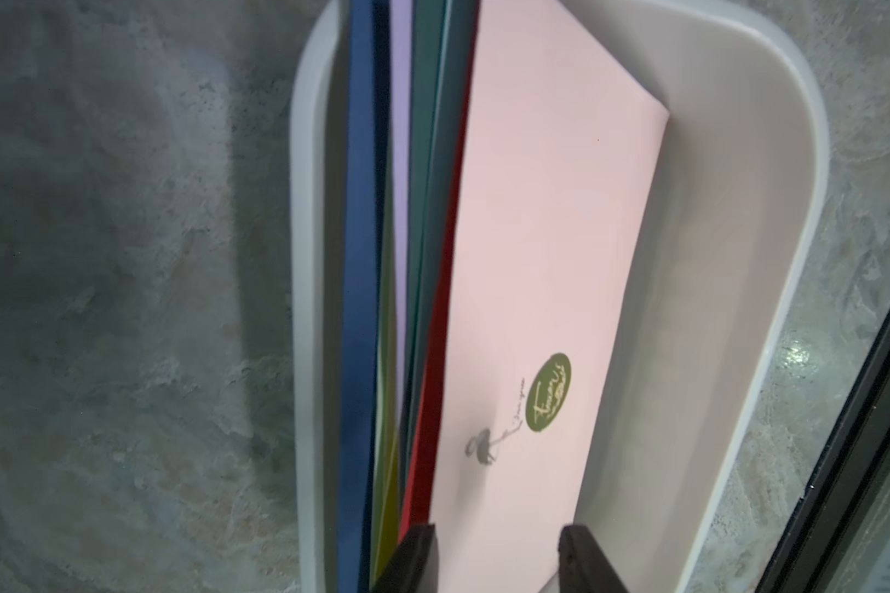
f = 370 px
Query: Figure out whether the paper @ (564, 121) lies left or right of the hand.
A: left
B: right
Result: B
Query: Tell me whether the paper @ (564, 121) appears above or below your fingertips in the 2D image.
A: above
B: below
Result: A
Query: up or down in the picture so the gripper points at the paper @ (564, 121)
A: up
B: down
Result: A
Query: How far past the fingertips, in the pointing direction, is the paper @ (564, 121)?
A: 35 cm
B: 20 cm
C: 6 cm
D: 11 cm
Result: C
